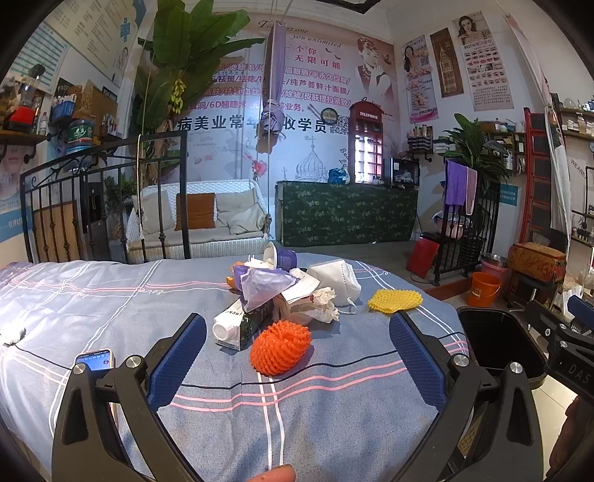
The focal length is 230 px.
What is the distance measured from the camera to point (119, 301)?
14.94 inches

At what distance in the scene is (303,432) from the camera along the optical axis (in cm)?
16.6

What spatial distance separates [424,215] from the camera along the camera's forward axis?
2.77m

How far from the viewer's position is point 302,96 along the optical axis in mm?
2521

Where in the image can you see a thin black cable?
(352, 362)

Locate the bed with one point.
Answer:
(93, 297)

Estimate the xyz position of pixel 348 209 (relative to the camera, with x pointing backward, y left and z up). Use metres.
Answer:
(-2.638, -0.593, 0.474)

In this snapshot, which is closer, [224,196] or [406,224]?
[224,196]

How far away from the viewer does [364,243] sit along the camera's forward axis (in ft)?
9.15

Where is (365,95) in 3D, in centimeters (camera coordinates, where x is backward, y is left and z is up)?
(-270.7, -97.8, 227.0)

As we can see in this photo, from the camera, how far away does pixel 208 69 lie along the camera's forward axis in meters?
1.80

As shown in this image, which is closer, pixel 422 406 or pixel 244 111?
pixel 422 406

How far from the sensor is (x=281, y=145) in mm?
2665

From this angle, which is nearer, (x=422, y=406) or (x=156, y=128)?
(x=422, y=406)

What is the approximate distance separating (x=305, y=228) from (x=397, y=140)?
2.09m

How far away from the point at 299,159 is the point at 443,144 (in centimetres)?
183.4

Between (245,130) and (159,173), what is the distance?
1.94 metres

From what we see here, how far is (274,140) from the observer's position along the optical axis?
2603 millimetres

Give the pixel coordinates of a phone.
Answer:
(94, 360)

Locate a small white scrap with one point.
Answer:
[13,334]

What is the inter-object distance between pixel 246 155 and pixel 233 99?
78.4 centimetres
